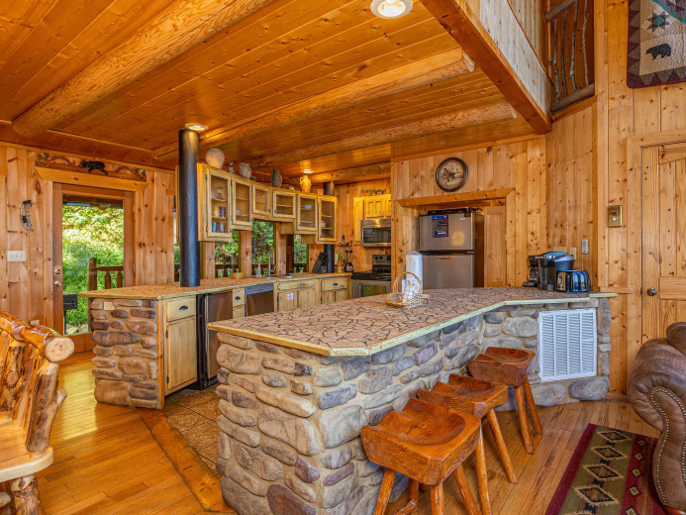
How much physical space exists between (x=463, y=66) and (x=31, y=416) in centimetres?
271

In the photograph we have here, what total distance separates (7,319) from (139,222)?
133 inches

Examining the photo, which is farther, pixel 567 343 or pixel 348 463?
pixel 567 343

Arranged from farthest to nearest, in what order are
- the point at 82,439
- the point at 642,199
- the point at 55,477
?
the point at 642,199 > the point at 82,439 > the point at 55,477

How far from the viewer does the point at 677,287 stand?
2.88m

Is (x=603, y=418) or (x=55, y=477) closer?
(x=55, y=477)

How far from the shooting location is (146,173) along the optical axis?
192 inches

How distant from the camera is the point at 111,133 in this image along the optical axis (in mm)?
3849

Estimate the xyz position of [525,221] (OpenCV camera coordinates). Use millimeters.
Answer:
(1907, -378, 3971)

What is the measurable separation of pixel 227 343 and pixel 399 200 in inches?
134

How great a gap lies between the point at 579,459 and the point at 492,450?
18.6 inches

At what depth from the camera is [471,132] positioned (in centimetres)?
377

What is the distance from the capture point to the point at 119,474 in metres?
2.14

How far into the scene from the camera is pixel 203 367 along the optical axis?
3.42m

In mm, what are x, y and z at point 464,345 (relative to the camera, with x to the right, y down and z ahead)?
(812, 584, 2533)

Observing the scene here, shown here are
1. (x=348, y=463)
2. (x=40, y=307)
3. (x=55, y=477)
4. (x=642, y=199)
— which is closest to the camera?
(x=348, y=463)

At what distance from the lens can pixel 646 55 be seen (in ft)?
9.47

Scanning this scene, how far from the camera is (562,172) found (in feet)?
11.7

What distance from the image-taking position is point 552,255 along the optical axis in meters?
3.33

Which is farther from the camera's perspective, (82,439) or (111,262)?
(111,262)

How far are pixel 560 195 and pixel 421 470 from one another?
3.19 meters

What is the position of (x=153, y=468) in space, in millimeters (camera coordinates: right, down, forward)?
(-1077, 1206, 2196)

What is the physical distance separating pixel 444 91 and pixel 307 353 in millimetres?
2343
